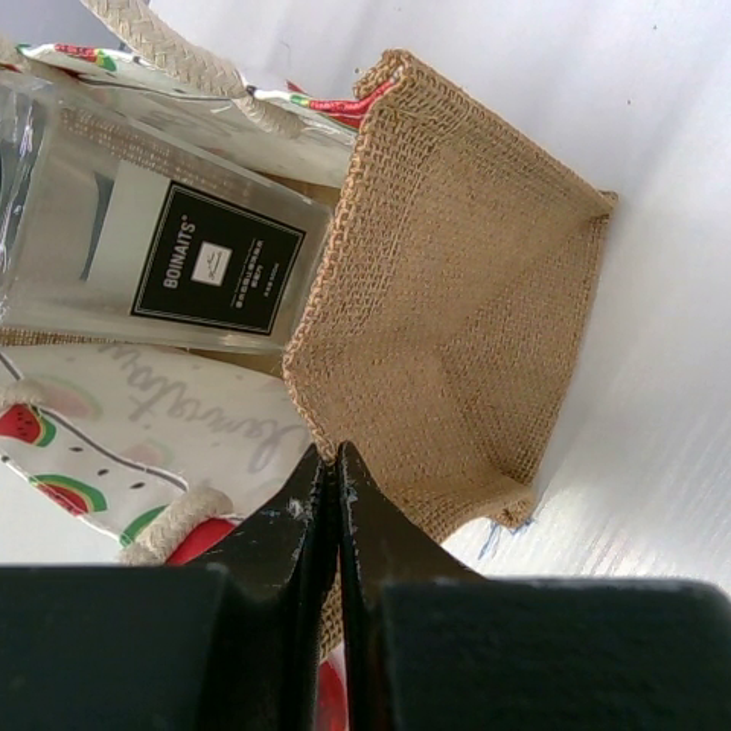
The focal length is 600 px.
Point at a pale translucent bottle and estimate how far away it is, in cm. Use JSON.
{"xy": [89, 224], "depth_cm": 18.7}
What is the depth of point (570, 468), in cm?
23.5
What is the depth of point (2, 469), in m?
0.489
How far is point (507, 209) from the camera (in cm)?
16.6
